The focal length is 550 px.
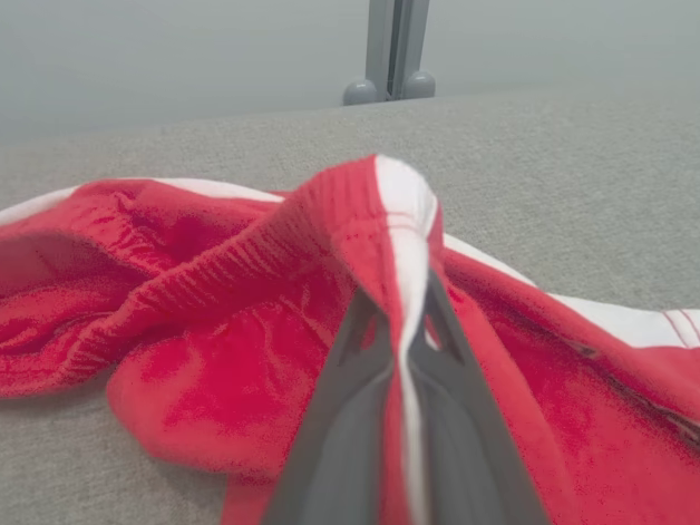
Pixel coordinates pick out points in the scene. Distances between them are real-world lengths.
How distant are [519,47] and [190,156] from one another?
1.702 feet

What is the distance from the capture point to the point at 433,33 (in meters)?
0.61

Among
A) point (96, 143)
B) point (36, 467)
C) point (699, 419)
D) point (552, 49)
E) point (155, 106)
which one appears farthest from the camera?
point (552, 49)

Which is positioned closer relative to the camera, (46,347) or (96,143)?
(46,347)

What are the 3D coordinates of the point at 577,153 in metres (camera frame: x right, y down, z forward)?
(0.124, -0.059, 0.285)

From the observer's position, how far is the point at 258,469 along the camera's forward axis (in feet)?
0.45

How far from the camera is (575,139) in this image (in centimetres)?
29.9

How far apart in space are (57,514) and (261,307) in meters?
0.07

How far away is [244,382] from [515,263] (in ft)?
0.39

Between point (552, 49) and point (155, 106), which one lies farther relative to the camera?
point (552, 49)

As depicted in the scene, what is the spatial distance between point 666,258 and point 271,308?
16.9cm

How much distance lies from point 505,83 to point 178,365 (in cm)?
63.3

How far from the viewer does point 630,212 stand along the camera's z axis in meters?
0.24

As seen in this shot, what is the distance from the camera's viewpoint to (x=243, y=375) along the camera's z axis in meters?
0.15

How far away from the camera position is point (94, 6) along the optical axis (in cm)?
49.2

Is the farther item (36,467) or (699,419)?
(36,467)

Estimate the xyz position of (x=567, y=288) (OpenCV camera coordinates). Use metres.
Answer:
(0.084, 0.010, 0.205)

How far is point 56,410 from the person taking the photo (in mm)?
169

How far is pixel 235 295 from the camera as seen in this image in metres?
0.15

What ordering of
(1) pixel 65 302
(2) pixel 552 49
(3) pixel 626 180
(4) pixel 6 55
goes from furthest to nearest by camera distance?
(2) pixel 552 49, (4) pixel 6 55, (3) pixel 626 180, (1) pixel 65 302

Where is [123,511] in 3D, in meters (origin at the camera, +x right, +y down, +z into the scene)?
(-0.058, 0.064, 0.148)

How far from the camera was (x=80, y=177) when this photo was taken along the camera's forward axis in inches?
10.30

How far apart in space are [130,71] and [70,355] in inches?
17.59
